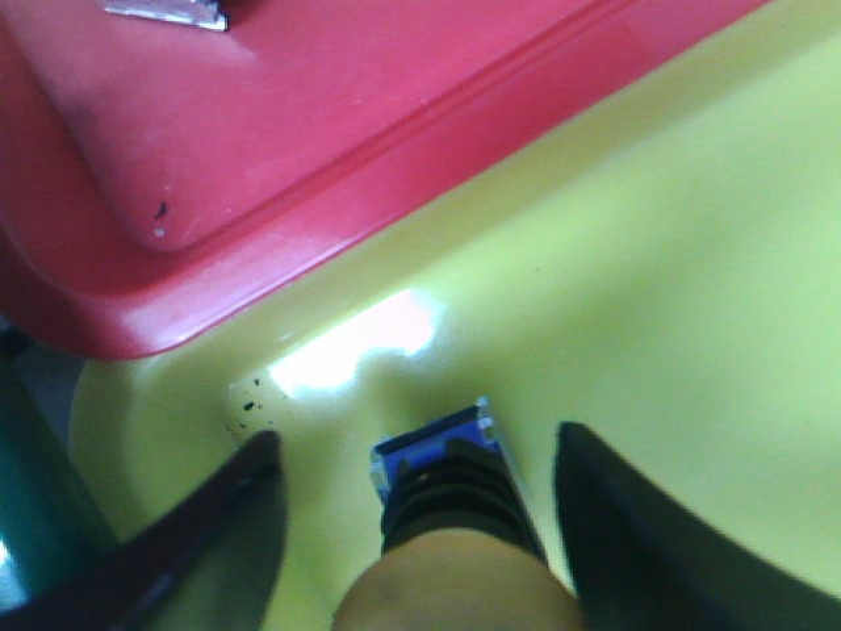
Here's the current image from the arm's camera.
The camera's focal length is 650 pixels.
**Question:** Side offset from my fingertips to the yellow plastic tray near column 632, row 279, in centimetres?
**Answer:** 5.1 cm to the right

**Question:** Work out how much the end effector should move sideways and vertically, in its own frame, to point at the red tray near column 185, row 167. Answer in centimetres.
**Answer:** 6.4 cm to the left / 4.3 cm up

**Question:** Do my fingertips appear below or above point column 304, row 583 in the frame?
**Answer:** above

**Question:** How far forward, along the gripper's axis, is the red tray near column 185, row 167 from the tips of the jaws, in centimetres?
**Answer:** 7.5 cm

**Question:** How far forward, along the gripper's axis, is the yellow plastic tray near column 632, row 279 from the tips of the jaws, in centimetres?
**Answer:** 5.9 cm

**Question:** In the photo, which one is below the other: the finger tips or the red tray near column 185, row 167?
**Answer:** the finger tips

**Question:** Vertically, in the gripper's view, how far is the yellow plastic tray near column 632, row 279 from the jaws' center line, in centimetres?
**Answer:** 1.8 cm up

